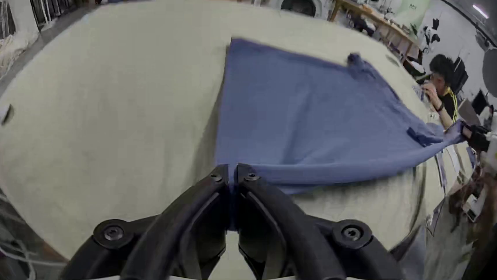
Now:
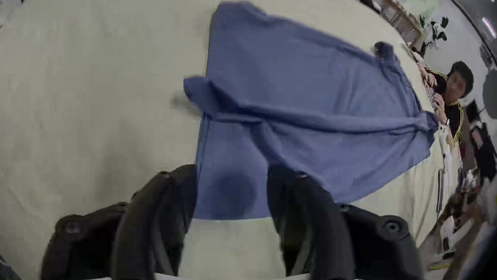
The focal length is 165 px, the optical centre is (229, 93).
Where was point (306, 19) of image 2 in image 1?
[288, 46]
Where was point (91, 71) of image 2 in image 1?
[157, 73]
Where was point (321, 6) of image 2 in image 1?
[303, 35]
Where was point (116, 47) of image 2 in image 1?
[171, 62]
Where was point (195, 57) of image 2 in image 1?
[219, 69]
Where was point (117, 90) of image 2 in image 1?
[177, 82]
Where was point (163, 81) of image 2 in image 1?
[203, 79]
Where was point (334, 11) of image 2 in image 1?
[314, 37]
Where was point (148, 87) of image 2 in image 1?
[195, 81]
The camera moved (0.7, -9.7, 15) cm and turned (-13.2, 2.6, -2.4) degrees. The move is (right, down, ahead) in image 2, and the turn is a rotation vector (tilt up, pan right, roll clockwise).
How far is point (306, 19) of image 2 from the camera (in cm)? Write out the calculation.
Match in image 1: (288, 46)
Lens distortion: too large to triangulate
Depth ≈ 33.8 cm
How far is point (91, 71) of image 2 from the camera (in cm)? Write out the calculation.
Match in image 1: (157, 73)
Lens distortion: too large to triangulate
Depth ≈ 16.2 cm
